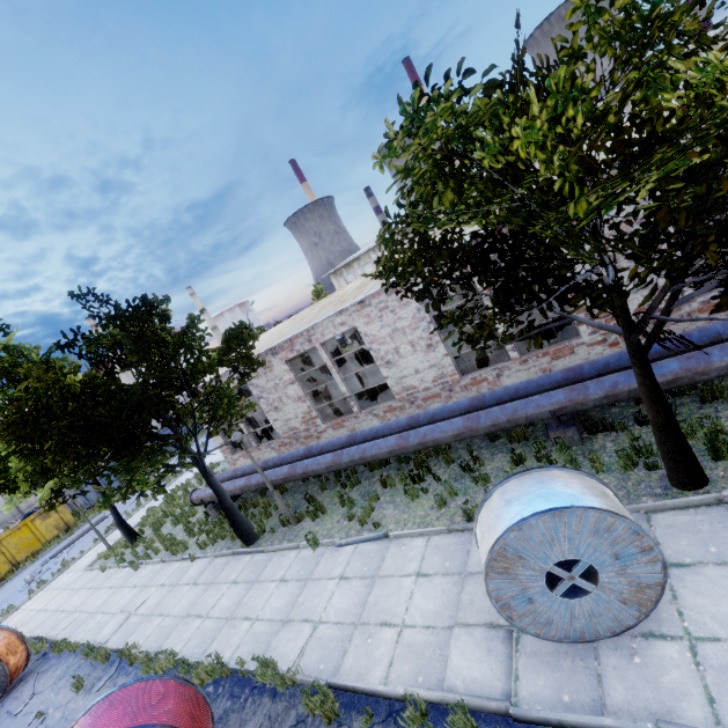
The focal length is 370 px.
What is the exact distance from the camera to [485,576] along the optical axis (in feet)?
15.4

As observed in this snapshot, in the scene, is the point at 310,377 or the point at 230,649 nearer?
the point at 230,649

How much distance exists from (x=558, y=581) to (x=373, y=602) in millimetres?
3760

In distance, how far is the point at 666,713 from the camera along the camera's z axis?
3.88 metres

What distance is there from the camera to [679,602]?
4.69 metres

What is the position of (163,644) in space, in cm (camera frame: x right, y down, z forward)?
(-509, 715, 944)

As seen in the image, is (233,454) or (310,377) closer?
(233,454)

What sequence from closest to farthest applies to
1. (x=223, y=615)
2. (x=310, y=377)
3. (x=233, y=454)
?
(x=223, y=615) → (x=233, y=454) → (x=310, y=377)

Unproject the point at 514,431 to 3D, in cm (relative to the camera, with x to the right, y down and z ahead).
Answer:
(379, 171, 931)

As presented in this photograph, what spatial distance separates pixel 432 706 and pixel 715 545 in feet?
14.6

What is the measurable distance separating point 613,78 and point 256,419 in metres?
20.6

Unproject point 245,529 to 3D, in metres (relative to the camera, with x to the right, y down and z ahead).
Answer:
(-3.74, 5.27, 11.76)

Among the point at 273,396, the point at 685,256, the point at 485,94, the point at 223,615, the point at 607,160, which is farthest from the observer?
the point at 273,396

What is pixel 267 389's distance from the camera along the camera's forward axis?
1601 cm

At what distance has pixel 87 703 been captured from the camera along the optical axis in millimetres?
8864

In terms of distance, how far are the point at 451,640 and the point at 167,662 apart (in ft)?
22.5

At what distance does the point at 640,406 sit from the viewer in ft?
27.4

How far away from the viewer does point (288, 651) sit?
7.11m

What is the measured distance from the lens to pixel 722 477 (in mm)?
5883

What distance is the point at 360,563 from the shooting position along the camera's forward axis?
8414mm

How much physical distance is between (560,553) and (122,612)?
14.1 m

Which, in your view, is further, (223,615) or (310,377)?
(310,377)

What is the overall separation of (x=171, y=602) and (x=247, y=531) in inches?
111
